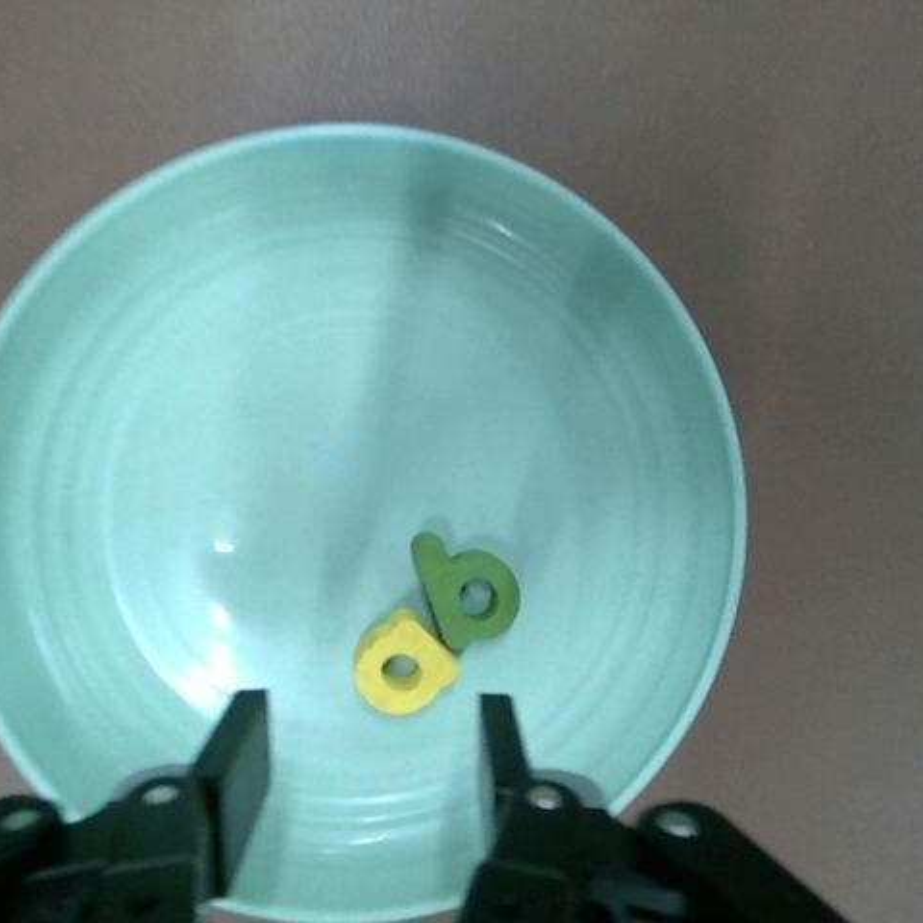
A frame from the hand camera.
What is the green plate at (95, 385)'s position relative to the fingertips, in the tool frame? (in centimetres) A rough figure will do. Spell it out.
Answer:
Seven centimetres left; eight centimetres up; four centimetres forward
